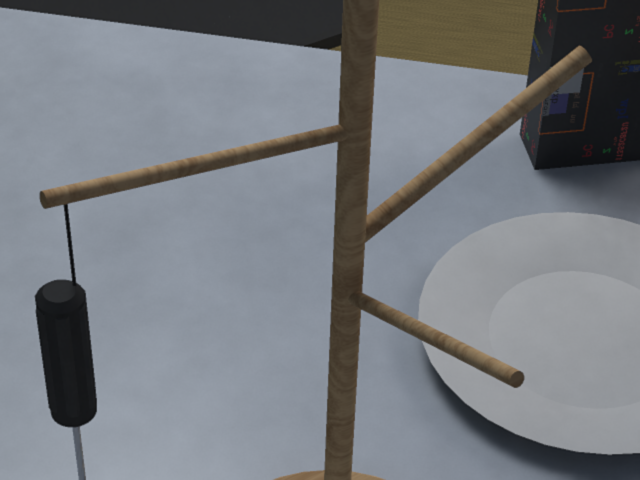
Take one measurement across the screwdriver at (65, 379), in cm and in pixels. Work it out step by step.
True size ~ 1.8 cm
Opposite edges: (45, 382), (94, 377)
Size in the image = sqrt((94 - 45)**2 + (382 - 377)**2) = 49 px
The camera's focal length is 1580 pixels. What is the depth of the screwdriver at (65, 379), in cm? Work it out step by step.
Distance from the camera = focal length * true size / size in the image = 1580 * 1.8 / 49 = 58.0 cm
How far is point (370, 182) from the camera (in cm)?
107.2
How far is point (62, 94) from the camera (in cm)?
113.7
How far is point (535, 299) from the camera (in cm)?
98.6
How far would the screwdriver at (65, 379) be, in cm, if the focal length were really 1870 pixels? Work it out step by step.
Distance from the camera = focal length * true size / size in the image = 1870 * 1.8 / 49 = 68.7 cm
